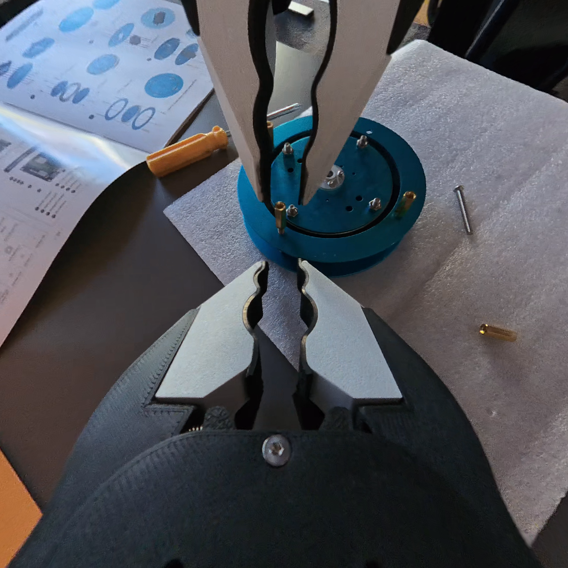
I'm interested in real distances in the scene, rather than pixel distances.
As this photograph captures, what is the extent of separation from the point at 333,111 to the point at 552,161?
7.71 inches

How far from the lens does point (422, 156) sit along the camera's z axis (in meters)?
0.186

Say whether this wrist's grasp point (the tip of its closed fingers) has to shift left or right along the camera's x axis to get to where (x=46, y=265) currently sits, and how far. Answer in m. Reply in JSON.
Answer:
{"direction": "left", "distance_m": 0.170}

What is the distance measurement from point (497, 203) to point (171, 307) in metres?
0.237

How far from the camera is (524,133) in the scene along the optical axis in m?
0.185

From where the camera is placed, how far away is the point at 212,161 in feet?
0.683

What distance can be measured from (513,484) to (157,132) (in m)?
0.347

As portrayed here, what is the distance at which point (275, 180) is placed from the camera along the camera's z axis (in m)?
0.158

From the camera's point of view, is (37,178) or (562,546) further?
(37,178)

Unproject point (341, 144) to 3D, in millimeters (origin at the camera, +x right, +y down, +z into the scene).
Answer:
(25, -60, 103)

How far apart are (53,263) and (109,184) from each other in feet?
0.257

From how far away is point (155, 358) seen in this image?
0.075 meters

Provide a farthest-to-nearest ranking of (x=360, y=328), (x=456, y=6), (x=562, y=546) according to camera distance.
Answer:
(x=456, y=6)
(x=562, y=546)
(x=360, y=328)

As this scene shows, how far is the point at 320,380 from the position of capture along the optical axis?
6.9 cm

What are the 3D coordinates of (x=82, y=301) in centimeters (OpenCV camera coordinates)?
(-14.4, 1.3, 17.0)

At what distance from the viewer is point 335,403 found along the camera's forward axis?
67 millimetres

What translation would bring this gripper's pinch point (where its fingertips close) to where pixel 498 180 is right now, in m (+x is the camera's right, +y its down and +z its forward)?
(0.156, -0.061, 0.020)

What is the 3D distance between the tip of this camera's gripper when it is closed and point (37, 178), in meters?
0.214

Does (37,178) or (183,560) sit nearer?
(183,560)

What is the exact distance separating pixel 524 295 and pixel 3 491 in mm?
306

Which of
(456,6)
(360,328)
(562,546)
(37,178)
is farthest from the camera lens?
(456,6)

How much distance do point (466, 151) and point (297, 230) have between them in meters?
0.155

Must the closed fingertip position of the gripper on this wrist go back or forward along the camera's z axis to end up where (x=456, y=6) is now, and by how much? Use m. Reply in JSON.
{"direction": "forward", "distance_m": 0.256}

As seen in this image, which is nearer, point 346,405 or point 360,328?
point 346,405

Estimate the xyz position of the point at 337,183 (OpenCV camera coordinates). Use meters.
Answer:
(0.034, -0.064, 0.151)

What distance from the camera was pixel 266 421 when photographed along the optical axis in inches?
5.26

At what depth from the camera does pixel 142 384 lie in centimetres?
6.7
